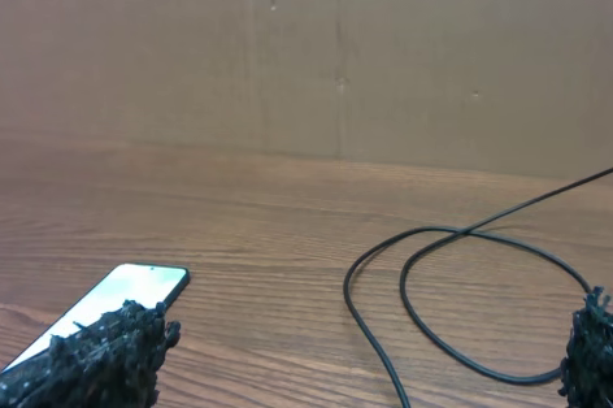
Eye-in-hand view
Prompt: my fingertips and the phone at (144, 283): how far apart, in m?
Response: 0.356 metres

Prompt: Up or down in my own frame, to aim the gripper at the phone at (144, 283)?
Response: down

